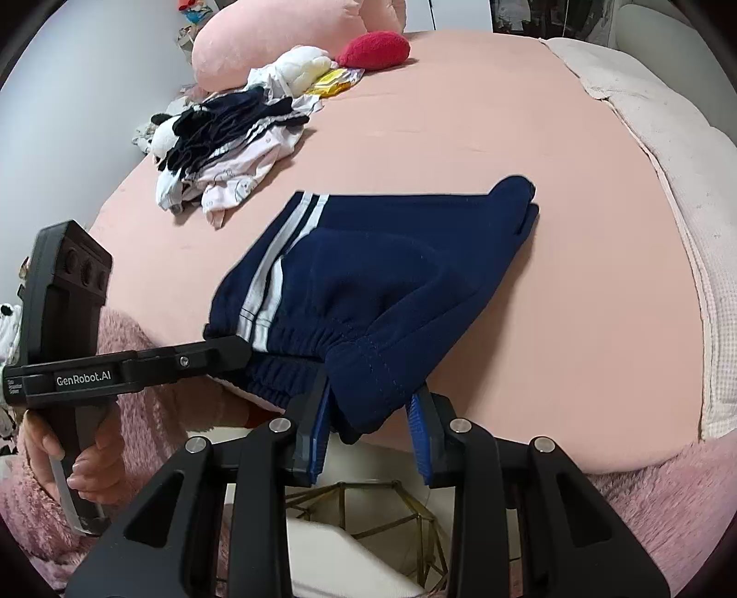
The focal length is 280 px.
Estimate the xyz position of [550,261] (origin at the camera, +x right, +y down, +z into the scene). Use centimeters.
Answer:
(16.7, -4.0, 21.7)

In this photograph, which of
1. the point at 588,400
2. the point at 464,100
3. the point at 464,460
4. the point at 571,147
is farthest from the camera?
the point at 464,100

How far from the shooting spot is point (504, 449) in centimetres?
6.7

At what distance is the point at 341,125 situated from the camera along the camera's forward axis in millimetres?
411

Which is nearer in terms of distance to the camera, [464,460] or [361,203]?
[464,460]

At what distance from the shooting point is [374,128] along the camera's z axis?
38.1 cm

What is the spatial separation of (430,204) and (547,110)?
374 mm

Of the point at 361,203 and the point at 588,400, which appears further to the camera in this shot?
the point at 361,203

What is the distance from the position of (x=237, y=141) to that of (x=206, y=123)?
0.249ft

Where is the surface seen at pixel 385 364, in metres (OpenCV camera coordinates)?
(0.007, 0.023, 0.109)

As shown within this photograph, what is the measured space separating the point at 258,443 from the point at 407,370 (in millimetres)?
62

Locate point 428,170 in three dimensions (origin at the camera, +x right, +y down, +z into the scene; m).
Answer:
(0.073, -0.159, 0.304)

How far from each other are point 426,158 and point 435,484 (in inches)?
13.68

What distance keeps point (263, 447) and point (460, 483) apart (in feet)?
0.178

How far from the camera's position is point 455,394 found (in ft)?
0.618

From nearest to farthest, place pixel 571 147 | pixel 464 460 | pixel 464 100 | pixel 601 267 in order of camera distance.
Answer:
pixel 464 460
pixel 601 267
pixel 571 147
pixel 464 100

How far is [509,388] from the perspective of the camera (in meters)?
0.180

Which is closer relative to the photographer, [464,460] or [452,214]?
[464,460]

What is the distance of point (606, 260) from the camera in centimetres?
20.0

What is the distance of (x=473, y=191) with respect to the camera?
10.74 inches

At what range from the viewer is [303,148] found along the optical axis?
1.306ft

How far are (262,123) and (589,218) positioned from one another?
455mm

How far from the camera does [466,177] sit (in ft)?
0.936
